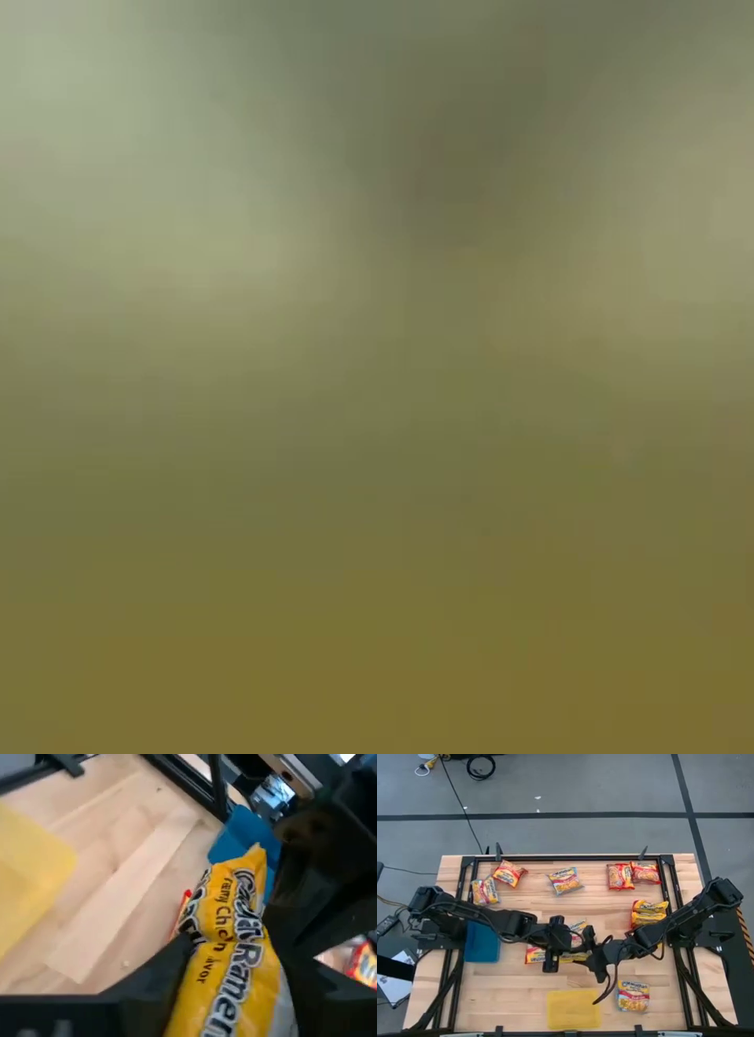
How far back from the lens is the point at column 209, row 927? A rough figure will do.
Roughly 9 centimeters from the viewpoint.

nearer the camera? the yellow packet at column 232, row 959 or the point at column 326, row 872
The yellow packet at column 232, row 959 is nearer the lens.

Tell me the distance from the camera to the point at column 26, row 882. A rough figure will do.
26 centimeters or so.

between the point at column 150, row 1013 and the point at column 53, row 806 which is further from camera
The point at column 53, row 806, it's more distant.

Is the point at column 50, row 820 more distant from the camera than 20 centimeters? Answer yes or no.
yes

what is distance of the point at column 209, row 788 to the camera
A rough figure will do.
Maybe 51 centimeters.

Give me the direct distance from the yellow packet at column 232, row 959 to the point at column 26, row 882. A rough figure will do.
I'd say 26 centimeters.

distance from the point at column 209, row 788 to the point at column 209, row 927? A rough figure will do.
Around 48 centimeters.

